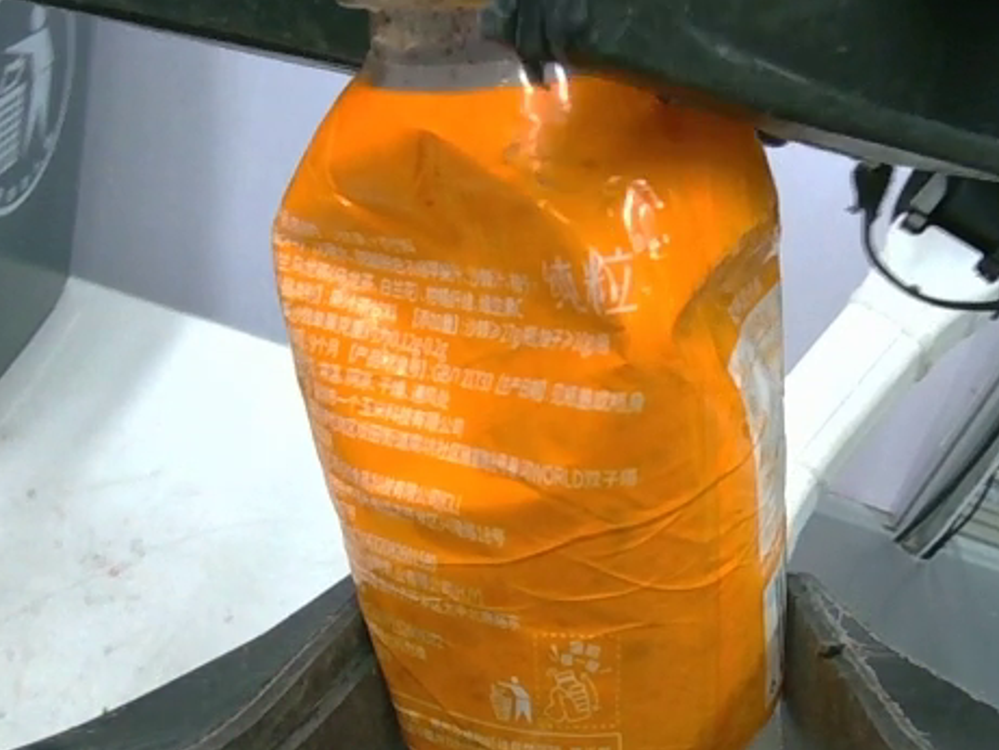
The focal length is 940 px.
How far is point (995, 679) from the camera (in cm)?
72.1
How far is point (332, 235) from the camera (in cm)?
8.6
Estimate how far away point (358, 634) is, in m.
0.112
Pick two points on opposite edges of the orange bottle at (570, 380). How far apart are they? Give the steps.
Actual size ≈ 4.9 cm
Edges: (305, 387), (781, 376)
Apparent size = √((781 − 305)² + (387 − 376)²) = 476 px
